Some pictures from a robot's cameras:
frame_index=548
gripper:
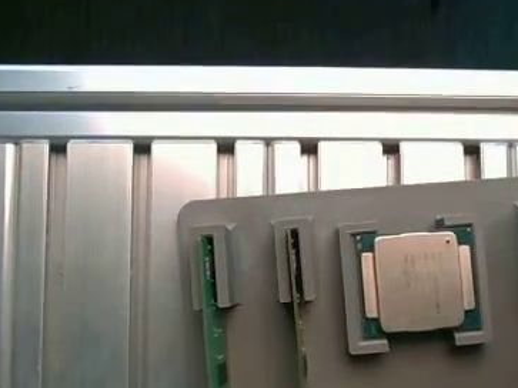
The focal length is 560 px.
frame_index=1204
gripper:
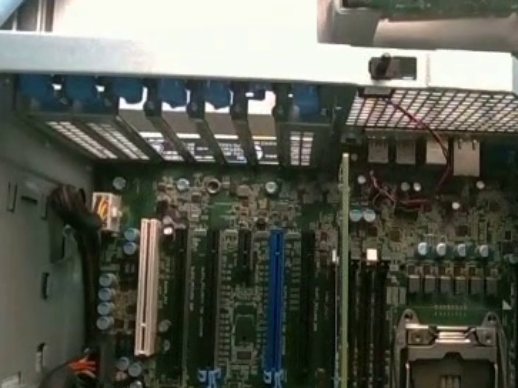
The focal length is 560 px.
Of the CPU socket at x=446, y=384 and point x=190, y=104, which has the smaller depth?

It looks like point x=190, y=104 is nearer.

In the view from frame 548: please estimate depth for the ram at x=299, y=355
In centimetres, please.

About 25.0 cm from the camera.

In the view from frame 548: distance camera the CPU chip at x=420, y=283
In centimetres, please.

I'd estimate 23.9 cm.

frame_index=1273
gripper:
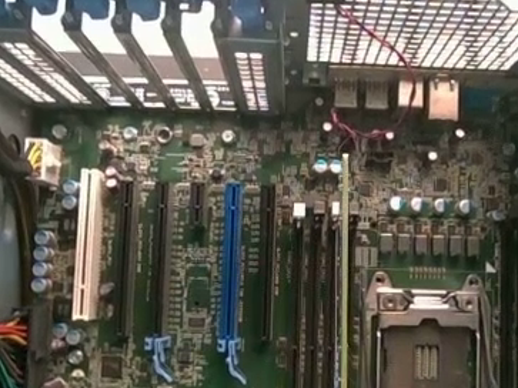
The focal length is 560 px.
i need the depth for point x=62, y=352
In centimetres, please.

About 33.1 cm from the camera.

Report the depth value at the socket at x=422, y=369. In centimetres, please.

Close to 31.5 cm.

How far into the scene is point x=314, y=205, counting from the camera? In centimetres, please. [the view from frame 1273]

Point x=314, y=205 sits about 31.7 cm away.

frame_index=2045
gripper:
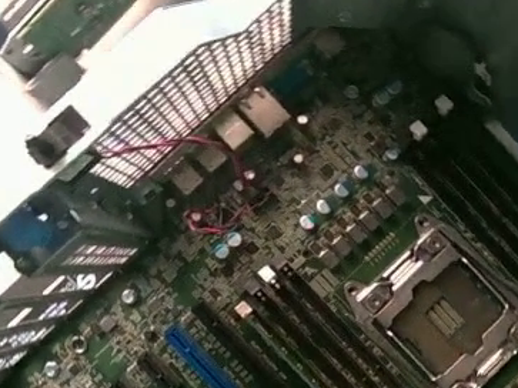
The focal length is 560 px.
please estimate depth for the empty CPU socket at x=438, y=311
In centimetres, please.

Roughly 30.6 cm.

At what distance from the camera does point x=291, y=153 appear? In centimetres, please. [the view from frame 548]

About 27.6 cm.

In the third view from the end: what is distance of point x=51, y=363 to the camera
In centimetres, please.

About 32.2 cm.

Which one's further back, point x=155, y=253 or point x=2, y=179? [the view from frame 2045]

Point x=155, y=253, by depth.

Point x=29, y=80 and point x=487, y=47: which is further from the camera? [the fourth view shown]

Point x=29, y=80 is more distant.

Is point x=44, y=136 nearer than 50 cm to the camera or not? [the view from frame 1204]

Yep.

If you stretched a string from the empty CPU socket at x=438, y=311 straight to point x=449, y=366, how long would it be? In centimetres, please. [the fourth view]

~3.2 cm

